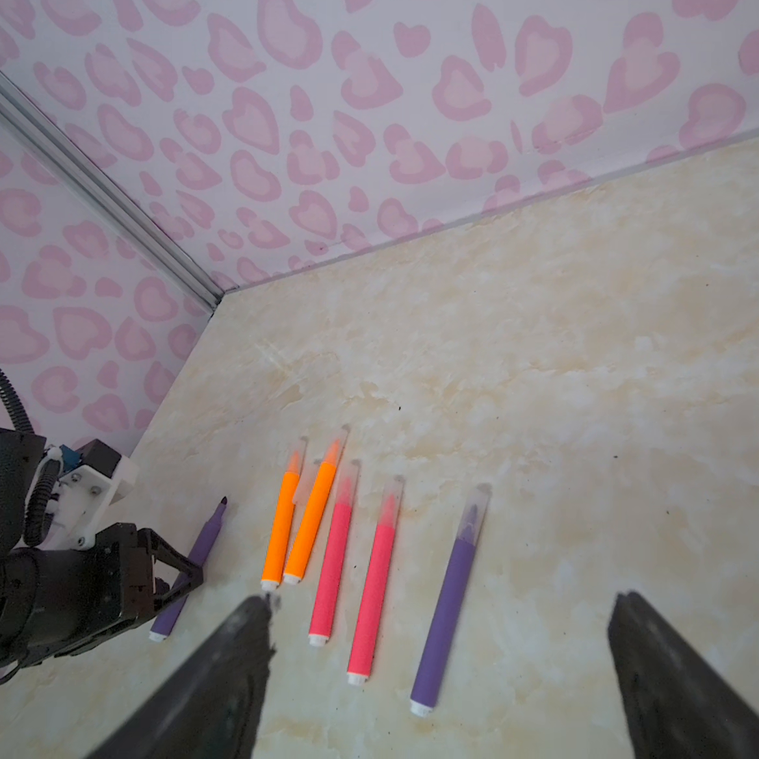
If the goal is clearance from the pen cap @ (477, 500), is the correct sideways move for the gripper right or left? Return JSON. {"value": "left"}
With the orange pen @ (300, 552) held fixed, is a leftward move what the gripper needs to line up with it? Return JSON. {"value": true}
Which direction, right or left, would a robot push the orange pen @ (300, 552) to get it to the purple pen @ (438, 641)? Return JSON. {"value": "right"}
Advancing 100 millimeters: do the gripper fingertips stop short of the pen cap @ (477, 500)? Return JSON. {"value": true}
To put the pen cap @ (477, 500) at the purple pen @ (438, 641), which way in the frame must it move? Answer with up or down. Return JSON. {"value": "down"}
